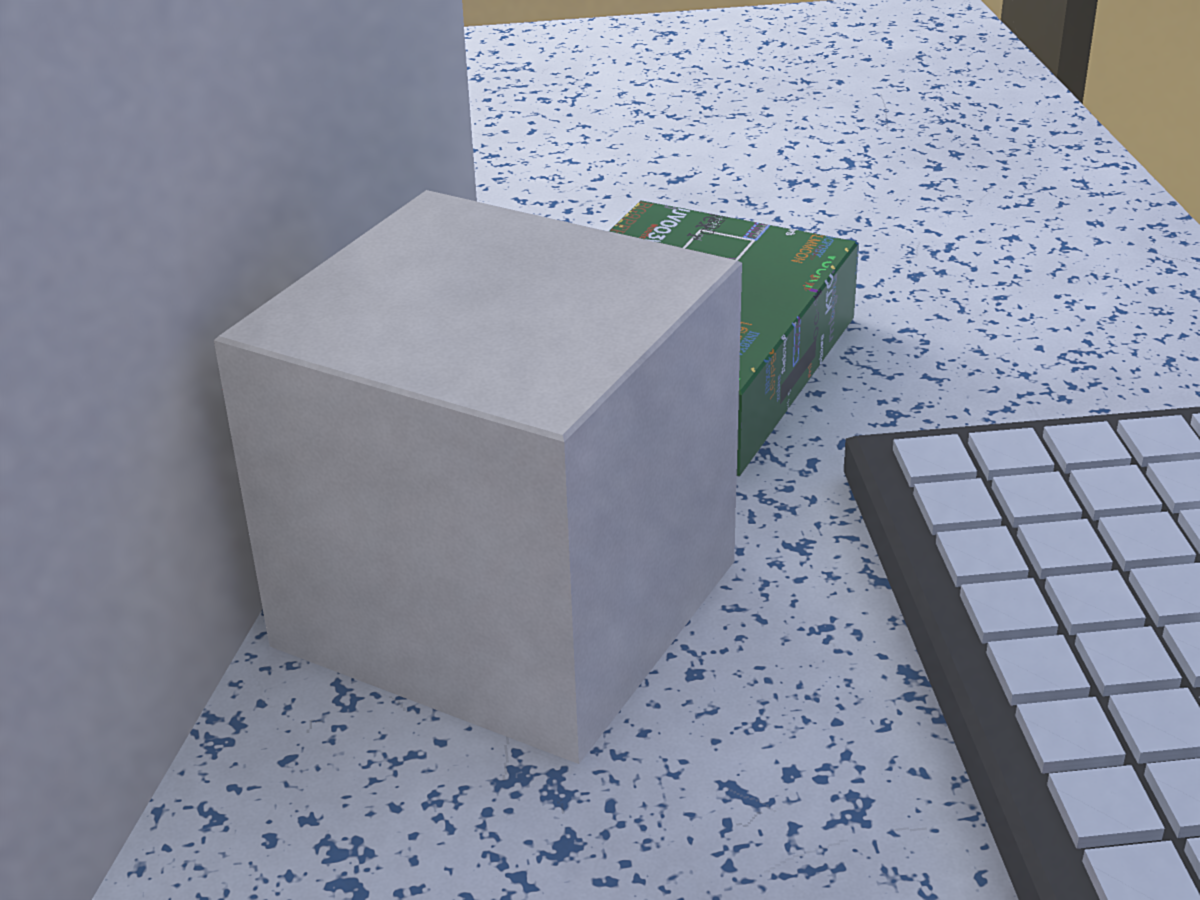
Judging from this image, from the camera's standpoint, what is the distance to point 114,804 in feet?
1.050

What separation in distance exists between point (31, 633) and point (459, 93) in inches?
10.37

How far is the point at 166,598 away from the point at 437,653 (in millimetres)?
56

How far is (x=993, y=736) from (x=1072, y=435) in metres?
0.107

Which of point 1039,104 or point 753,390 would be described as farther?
point 1039,104

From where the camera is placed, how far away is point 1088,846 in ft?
0.985

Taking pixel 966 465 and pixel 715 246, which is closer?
pixel 966 465

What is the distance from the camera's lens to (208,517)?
0.350m

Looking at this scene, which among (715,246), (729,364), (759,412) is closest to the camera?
(729,364)

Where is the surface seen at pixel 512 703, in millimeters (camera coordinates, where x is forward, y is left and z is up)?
(340, 18, -52)

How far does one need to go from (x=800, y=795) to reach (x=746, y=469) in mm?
114

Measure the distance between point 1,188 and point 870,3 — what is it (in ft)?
1.707

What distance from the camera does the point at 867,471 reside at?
0.401 m

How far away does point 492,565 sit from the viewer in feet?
1.053

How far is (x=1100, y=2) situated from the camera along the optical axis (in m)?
2.825

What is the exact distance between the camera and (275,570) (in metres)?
0.357

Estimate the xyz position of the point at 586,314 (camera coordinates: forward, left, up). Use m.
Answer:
(0.330, 0.003, 0.027)

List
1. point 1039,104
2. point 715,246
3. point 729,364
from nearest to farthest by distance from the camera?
point 729,364 < point 715,246 < point 1039,104

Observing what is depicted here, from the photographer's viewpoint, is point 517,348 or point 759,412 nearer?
point 517,348

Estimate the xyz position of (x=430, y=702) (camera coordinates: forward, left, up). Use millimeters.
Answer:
(354, 36, -54)

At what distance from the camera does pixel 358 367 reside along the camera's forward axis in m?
0.316

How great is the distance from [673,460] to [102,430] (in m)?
0.114

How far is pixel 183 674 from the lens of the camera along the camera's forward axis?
34.5 cm
